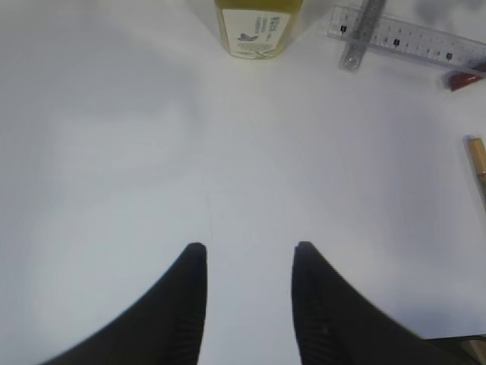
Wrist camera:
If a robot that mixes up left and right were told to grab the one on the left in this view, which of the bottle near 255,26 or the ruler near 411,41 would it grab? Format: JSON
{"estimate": "the ruler"}

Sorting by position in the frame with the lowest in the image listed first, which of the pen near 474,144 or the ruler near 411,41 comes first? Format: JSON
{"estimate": "the pen"}

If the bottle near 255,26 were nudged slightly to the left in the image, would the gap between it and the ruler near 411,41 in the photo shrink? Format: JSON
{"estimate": "no"}

